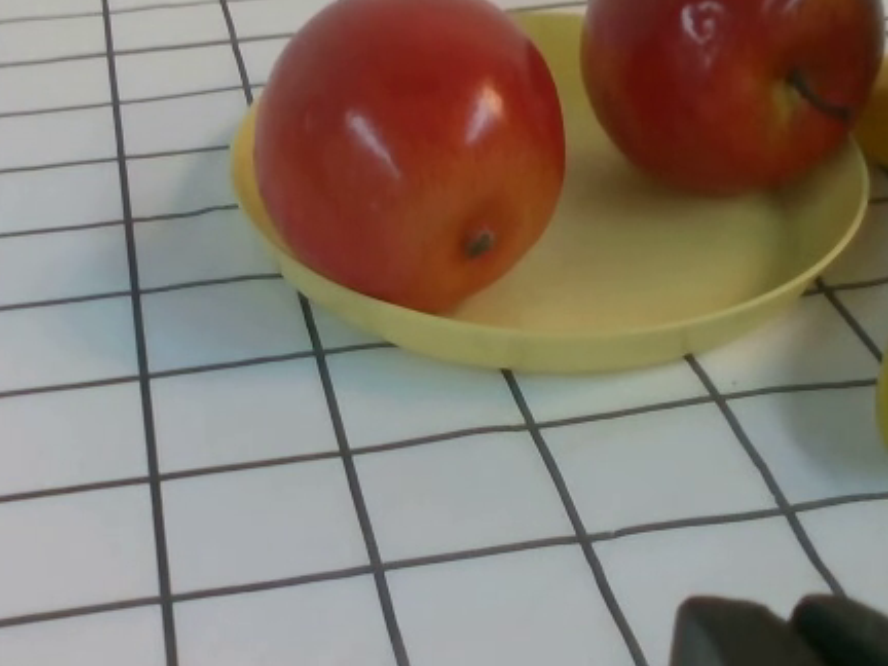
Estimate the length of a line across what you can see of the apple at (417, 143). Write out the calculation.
Actual span ≈ 7.5 cm
Edge pixels: (262, 97), (559, 186)
Span in pixels = sqrt((559 - 262)^2 + (186 - 97)^2) = 310 px
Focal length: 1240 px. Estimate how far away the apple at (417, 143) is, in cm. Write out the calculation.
Depth = focal length * actual span / span in pixels = 1240 * 7.5 / 310 = 30.0 cm
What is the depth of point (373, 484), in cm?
29.0
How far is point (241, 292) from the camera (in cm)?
34.8
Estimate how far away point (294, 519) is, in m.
0.283
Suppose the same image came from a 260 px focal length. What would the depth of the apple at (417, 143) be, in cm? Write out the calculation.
Depth = focal length * actual span / span in pixels = 260 * 7.5 / 310 = 6.3 cm
